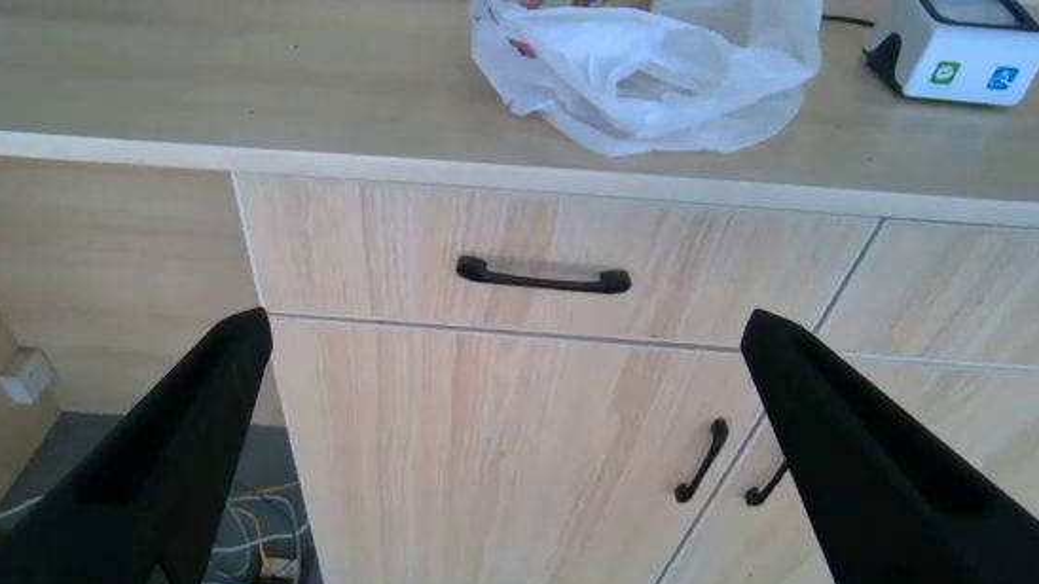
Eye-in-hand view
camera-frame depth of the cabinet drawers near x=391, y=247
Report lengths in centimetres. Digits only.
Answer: 46
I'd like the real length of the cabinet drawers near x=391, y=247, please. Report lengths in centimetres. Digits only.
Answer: 44
